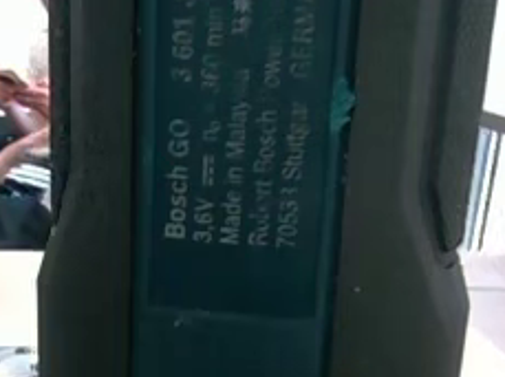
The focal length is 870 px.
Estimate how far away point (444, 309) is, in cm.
6.8
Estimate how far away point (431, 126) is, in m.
0.063
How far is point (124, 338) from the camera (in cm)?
6.7
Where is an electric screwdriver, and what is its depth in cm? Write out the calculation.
Pixel: (254, 300)
Opposite edges: (40, 296), (466, 303)
Span in the image = √((466 − 40)² + (303 − 296)²) = 426 px
Real span ≈ 3.4 cm
Depth = focal length × real span ÷ span in the image = 870 × 3.4 ÷ 426 = 6.9 cm
